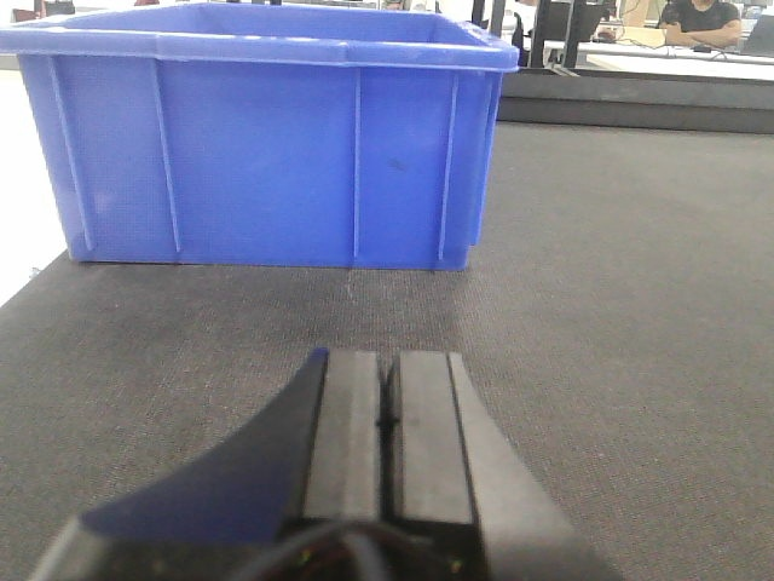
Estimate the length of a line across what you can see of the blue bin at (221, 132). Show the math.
Actual size: about 31.4 cm
Edges: (37, 128), (492, 138)
Size in the image = sqrt((492 - 37)^2 + (138 - 128)^2) = 455 px
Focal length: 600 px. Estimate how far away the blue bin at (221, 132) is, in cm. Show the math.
Distance = focal length * actual size / size in the image = 600 * 31.4 / 455 = 41.4 cm
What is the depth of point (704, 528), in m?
0.256
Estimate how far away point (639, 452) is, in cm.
29.7
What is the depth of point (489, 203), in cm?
62.9
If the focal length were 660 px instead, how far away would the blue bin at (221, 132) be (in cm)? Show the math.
Distance = focal length * actual size / size in the image = 660 * 31.4 / 455 = 45.5 cm
